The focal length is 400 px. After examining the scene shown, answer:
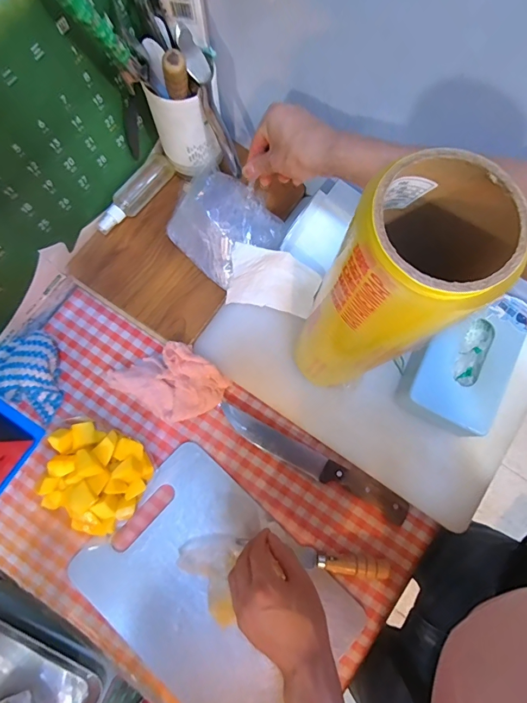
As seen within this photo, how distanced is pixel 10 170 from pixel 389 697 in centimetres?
84.1

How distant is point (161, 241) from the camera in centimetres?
58.4

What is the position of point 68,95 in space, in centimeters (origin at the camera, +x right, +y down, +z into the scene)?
(-22.0, -28.8, 44.7)

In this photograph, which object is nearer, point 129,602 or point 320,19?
point 320,19

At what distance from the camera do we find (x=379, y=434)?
55.1 centimetres

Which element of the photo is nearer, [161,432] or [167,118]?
[167,118]

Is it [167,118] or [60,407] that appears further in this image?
[60,407]

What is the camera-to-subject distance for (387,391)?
0.552 m

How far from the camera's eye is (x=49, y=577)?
20.65 inches

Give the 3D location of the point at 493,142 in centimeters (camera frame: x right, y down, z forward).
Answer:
(22.5, -20.5, 38.9)

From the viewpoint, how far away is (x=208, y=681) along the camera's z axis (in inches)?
19.74

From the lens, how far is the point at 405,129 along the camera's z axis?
1.423 feet

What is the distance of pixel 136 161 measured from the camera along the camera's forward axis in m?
0.580

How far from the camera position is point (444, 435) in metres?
0.547

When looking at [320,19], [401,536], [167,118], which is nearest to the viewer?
[320,19]

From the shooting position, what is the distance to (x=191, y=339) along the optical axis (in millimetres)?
557

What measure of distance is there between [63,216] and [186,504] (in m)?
0.421

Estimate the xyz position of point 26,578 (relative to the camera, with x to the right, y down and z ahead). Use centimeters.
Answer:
(-31.5, 30.2, 52.8)

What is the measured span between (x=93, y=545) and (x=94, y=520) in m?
0.044

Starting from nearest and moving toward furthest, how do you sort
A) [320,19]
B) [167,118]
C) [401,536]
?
[320,19] → [167,118] → [401,536]

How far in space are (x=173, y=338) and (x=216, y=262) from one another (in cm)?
12.2

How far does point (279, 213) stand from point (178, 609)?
57.9 cm

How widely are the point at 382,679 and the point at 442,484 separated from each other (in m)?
0.319
